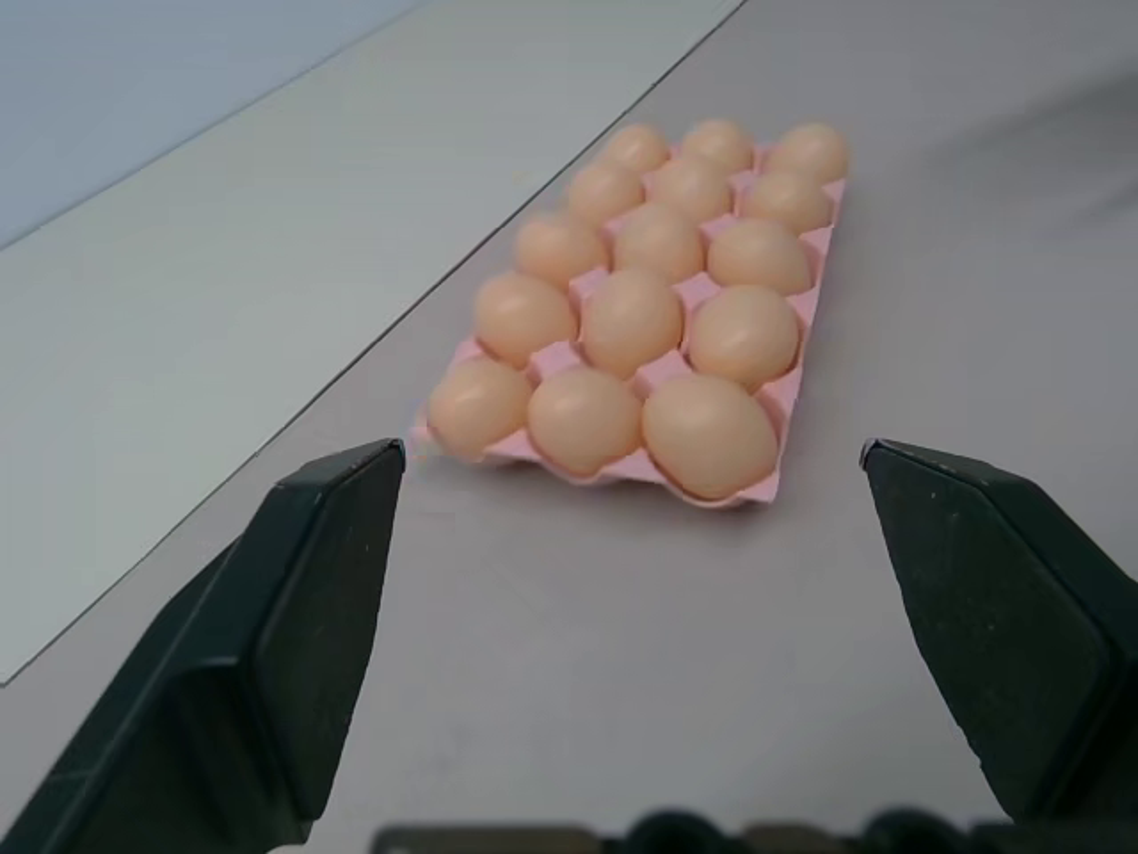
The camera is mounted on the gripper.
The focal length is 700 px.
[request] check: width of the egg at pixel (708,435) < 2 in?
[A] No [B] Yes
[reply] [B] Yes
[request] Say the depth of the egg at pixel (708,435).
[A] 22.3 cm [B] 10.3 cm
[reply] [A] 22.3 cm
